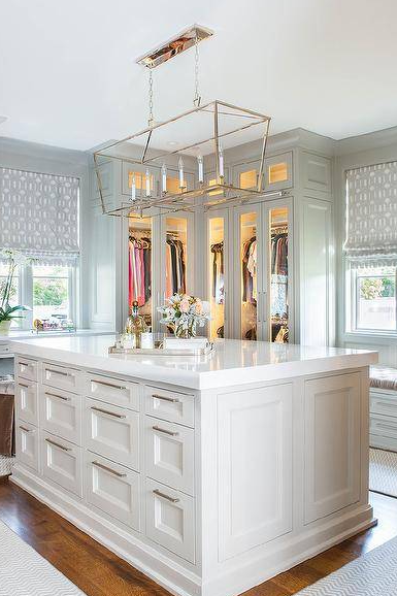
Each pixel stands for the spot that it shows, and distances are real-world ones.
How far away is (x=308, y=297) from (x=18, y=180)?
10.2 ft

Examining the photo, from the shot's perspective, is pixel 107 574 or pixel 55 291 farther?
pixel 55 291

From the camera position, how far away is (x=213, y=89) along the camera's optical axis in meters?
4.10

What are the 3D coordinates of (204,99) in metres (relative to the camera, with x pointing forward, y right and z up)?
(4.32, 0.05, 1.58)

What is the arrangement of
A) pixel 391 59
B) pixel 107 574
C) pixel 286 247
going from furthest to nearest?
pixel 286 247 > pixel 391 59 > pixel 107 574

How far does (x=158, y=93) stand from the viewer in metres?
4.15

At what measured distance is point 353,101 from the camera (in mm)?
4346

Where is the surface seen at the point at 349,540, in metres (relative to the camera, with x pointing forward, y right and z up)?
(2.74, 0.78, -1.25)

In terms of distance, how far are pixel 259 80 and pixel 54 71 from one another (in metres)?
1.45

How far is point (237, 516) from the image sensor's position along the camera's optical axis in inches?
90.3

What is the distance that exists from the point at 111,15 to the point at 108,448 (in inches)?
91.6

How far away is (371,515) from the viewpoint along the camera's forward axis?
2.95 meters

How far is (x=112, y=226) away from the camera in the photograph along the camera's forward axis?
559cm

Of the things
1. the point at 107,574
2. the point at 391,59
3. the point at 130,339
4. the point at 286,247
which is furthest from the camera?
the point at 286,247

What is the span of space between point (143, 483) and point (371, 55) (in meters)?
2.98

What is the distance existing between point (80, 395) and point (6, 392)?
1.68 m

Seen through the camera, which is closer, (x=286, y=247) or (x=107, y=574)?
(x=107, y=574)

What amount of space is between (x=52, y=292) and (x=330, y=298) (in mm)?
2912

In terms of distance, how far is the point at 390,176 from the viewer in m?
5.03

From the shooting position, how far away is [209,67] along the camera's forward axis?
12.1 ft

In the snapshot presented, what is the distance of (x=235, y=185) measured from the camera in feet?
18.6

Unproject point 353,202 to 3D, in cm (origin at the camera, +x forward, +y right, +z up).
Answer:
(535, 154, 95)
